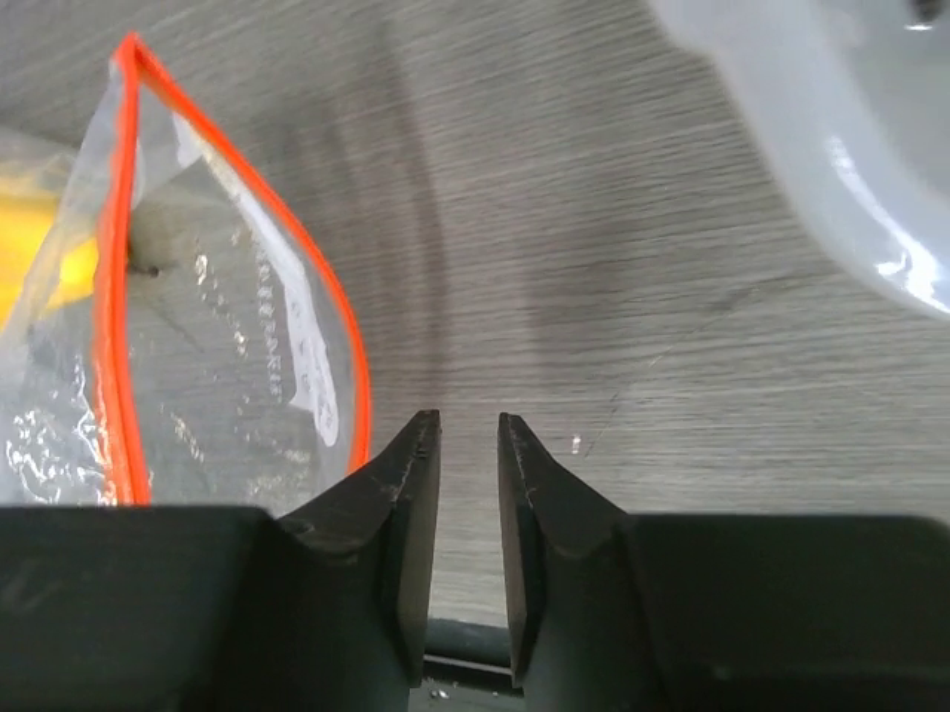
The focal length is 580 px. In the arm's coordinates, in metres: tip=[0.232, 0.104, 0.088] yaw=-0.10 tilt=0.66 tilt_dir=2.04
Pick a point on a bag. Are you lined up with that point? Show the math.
Bag: at (183, 356)
Going straight down, the gripper lands at: (549, 343)
Gap right in the picture: about -0.180 m
Gap up in the picture: about -0.027 m
Picture right, in the arm's axes = (cos(yaw), sin(yaw)) = (cos(-0.10), sin(-0.10)) = (0.995, -0.100)
Picture up, in the arm's axes = (-sin(yaw), cos(yaw)) = (0.100, 0.995)
Move = gap right * picture right + gap up * picture up = -0.180 * (0.995, -0.100) + (-0.027) * (0.100, 0.995) = (-0.182, -0.009) m
New position = tip + move = (0.232, 0.104) + (-0.182, -0.009) = (0.050, 0.095) m
Distance to move = sqrt((-0.182)^2 + (-0.009)^2) = 0.182 m
Lined up (within 0.02 m)? 0.182 >= 0.02, so no
